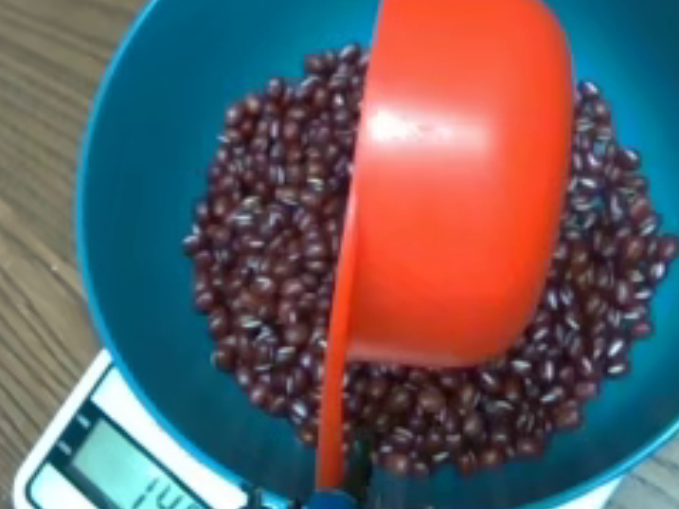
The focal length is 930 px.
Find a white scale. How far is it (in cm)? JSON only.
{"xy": [123, 504], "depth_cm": 29.2}
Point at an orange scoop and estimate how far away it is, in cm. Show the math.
Position in the image: (458, 183)
Edge pixels: (347, 222), (549, 252)
Apparent size = √((549 − 347)² + (252 − 222)²) = 204 px
Real size ≈ 2.9 cm
Distance from the camera = focal length × real size / apparent size = 930 × 2.9 / 204 = 13.2 cm
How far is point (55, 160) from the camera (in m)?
0.36
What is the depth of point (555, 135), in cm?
12.6
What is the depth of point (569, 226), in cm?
26.1
